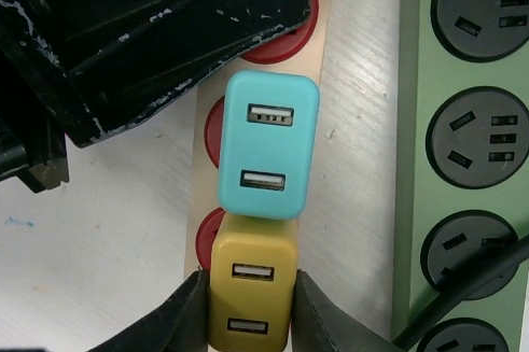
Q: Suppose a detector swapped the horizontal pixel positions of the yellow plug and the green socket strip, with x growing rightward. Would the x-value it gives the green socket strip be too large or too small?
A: too small
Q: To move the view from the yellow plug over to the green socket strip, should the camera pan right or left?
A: right
